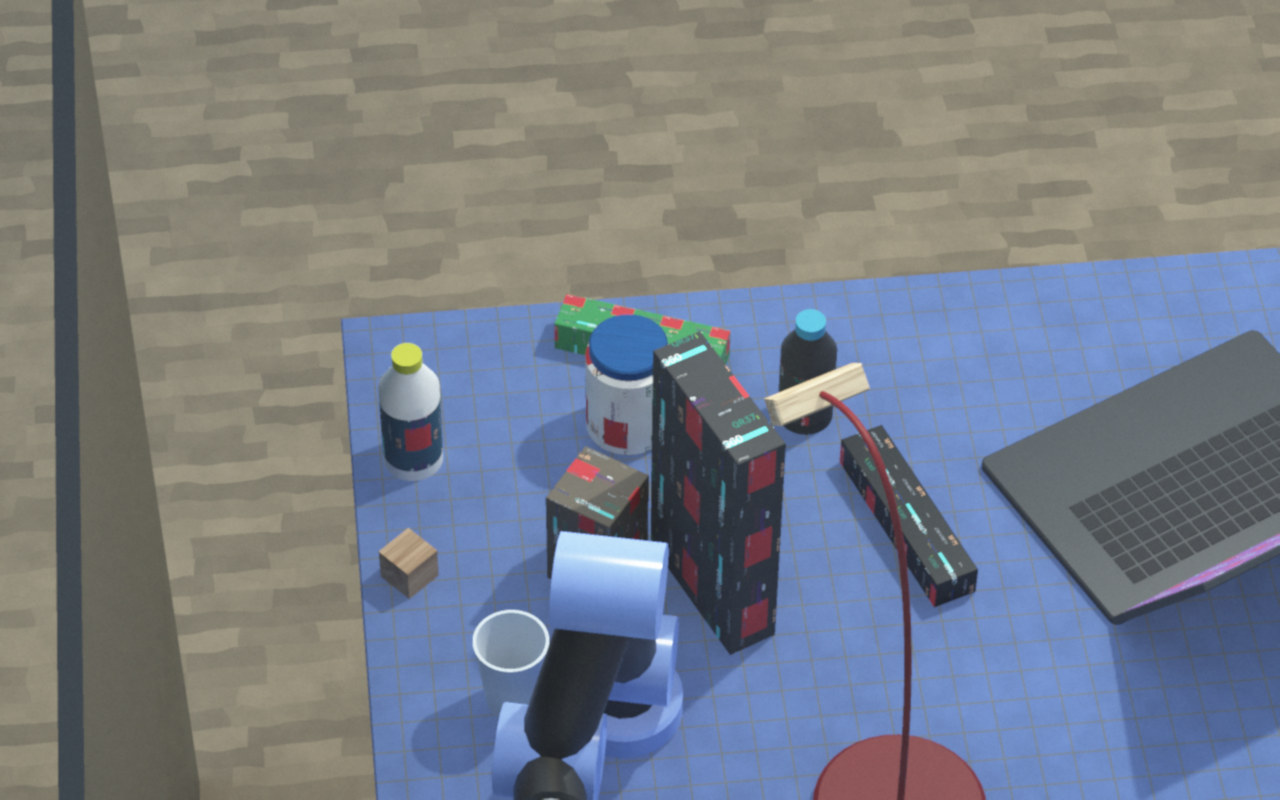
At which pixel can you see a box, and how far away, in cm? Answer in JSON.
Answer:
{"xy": [918, 516], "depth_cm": 369.4}

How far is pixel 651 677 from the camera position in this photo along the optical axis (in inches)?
136.80

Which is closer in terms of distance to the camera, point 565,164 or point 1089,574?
point 1089,574

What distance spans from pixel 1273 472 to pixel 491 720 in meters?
0.835

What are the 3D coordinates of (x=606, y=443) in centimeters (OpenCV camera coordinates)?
(-3.4, 4.4, 377.8)

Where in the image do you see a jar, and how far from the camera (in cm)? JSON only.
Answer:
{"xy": [621, 383], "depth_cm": 370.3}

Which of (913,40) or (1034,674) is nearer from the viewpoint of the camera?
(1034,674)

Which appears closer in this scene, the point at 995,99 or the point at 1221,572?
the point at 1221,572

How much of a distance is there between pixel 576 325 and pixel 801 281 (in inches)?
49.53

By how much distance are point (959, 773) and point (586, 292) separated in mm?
1655

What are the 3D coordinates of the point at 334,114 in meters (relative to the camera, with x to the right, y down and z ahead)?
(-0.430, -0.402, 5.267)

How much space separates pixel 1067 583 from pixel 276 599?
1358 mm

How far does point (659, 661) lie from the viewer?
11.389 ft

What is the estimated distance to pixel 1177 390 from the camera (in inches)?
150.95

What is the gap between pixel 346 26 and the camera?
5.380 m

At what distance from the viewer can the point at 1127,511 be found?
146.90 inches

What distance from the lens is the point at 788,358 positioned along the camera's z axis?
147.12 inches

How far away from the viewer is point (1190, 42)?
17.619ft

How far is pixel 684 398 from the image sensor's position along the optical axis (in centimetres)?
346.4
